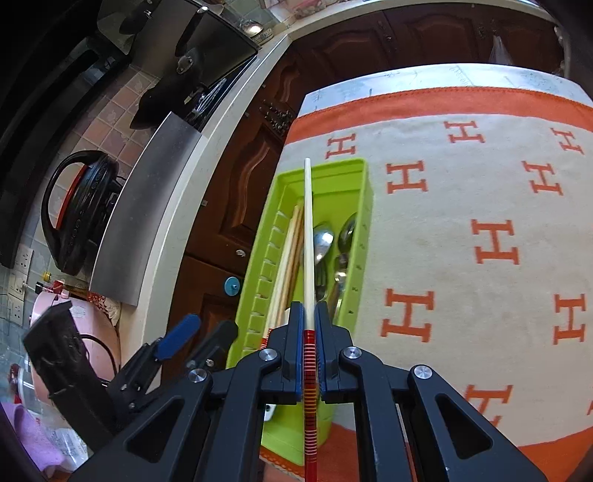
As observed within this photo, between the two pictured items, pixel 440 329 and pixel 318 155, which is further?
pixel 318 155

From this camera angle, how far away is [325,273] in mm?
234

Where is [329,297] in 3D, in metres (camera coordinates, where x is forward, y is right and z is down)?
(0.227, 0.023, 0.043)

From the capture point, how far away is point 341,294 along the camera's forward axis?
0.216 meters

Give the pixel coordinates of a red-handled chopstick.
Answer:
[307, 230]

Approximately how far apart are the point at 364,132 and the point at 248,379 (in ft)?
1.058

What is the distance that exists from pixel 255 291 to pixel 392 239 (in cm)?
15.5

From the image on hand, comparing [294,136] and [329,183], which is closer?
[329,183]

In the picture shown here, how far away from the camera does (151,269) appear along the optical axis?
282 mm

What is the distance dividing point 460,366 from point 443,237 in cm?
12.0

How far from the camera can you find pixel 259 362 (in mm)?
73

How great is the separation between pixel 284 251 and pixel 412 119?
25.3cm

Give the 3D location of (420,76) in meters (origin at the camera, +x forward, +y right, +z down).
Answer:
(0.270, 0.201, -0.313)

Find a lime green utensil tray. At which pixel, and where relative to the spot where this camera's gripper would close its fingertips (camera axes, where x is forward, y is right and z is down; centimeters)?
[356, 296], offset (7.1, 4.4, 0.2)

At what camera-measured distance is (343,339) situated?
0.089m

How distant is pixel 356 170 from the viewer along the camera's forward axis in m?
0.227

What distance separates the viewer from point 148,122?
18.24 inches

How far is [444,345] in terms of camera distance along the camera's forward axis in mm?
156

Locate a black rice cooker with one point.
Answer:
(80, 211)

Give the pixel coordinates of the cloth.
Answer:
(462,222)

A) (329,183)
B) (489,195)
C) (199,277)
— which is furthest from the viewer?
(199,277)
